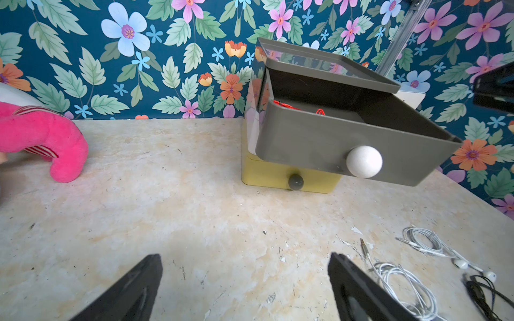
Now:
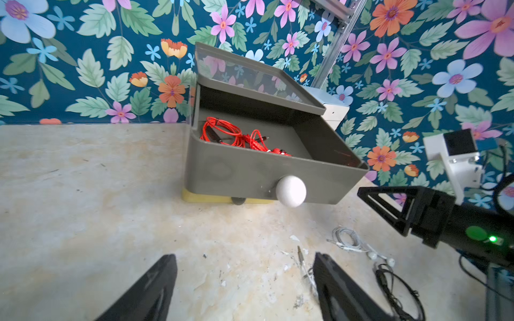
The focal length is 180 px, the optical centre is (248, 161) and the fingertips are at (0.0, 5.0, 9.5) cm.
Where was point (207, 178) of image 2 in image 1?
[280, 143]
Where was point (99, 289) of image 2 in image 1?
[181, 244]
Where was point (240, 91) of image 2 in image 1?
[307, 72]
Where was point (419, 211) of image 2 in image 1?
out of view
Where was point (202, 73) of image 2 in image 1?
[271, 58]
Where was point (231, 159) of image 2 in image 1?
[304, 125]
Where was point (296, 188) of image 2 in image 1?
[372, 156]
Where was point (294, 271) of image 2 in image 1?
[358, 263]
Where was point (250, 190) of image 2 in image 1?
[319, 161]
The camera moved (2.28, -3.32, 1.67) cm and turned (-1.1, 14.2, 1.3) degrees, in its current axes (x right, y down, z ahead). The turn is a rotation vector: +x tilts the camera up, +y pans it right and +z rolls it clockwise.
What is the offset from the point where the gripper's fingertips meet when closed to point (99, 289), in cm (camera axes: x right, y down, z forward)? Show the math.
Match in image 1: (181, 244)
Lens distortion: small
With the camera's turn undone = (181, 244) rotated by (1.1, -14.2, -1.3) degrees = (127, 253)
Parallax in y = 253 - 289 = -36 px
Pixels from centre = 253 - 161 = 92 px
Depth = (focal length * move down - pixels from centre * move ahead) / parallax = (180 * (-3.32) - 92 * 1.67) / (-36) = (-597.6 - 153.64) / (-36) = -751.24 / (-36) = 20.9 cm
Right of the camera: about -17.4 cm
Down from the camera: about 14.0 cm
From the fingertips = (right, down, depth) - fingertips = (-17.4, 14.0, 20.9) - (0.0, 5.0, 9.5) = (-17.4, 9.0, 11.4) cm
Between the fingers? no
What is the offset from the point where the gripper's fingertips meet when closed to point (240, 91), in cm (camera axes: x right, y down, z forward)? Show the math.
Match in image 1: (307, 72)
Lens distortion: small
With the camera's turn undone = (307, 72) rotated by (1.1, -14.2, -1.3) degrees = (259, 71)
Parallax in y = 71 - 91 = -20 px
Pixels from centre = 71 - 161 = -90 px
Depth = (focal length * move down - pixels from centre * move ahead) / parallax = (180 * (-3.32) - (-90) * 1.67) / (-20) = (-597.6 - (-150.3)) / (-20) = -447.3 / (-20) = 22.4 cm
Right of the camera: about -1.0 cm
Down from the camera: about -8.2 cm
From the fingertips = (right, down, depth) - fingertips = (-1.0, -8.2, 22.4) - (0.0, 5.0, 9.5) = (-1.0, -13.2, 12.9) cm
Between the fingers? no
